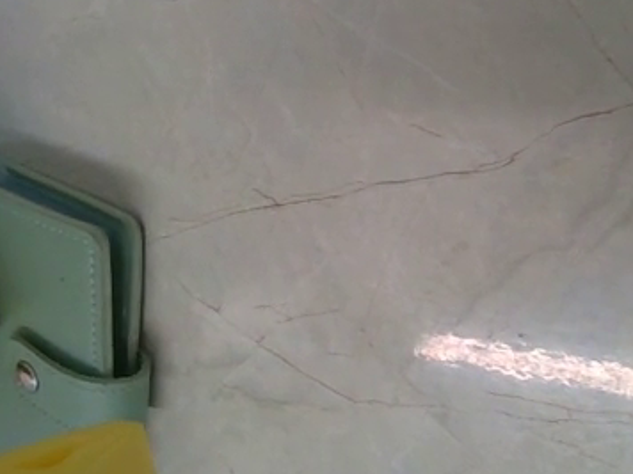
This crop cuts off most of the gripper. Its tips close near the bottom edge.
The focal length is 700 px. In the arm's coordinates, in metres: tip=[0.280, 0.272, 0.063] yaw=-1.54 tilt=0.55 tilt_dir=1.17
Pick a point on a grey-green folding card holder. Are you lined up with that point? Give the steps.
Grey-green folding card holder: pixel (52, 256)
Going straight down, the gripper lands at: (538, 312)
Error right in the image ≈ -0.127 m
Error up in the image ≈ -0.003 m
Image right, in the arm's axes = (cos(yaw), sin(yaw)) = (cos(-1.54), sin(-1.54)) = (0.031, -1.000)
Image up, in the arm's axes = (-sin(yaw), cos(yaw)) = (1.000, 0.031)
Move = error right · image right + error up · image up = -0.127 · (0.031, -1.000) + (-0.003) · (1.000, 0.031) = (-0.007, 0.127) m
Goal = tip + move = (0.280, 0.272) + (-0.007, 0.127) = (0.273, 0.399) m
Length of the move = √((-0.007)² + 0.127²) = 0.127 m
Lined up (within 0.02 m)? 0.127 ≥ 0.02, so no
